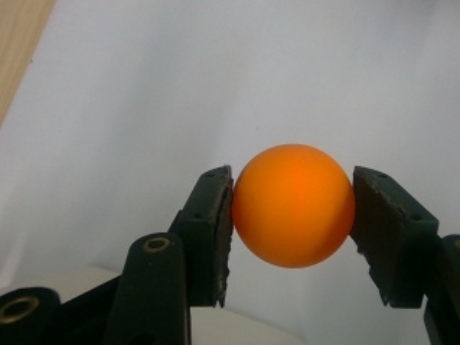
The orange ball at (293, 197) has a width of 0.034 m.
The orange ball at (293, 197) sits 0.080 m from the camera.
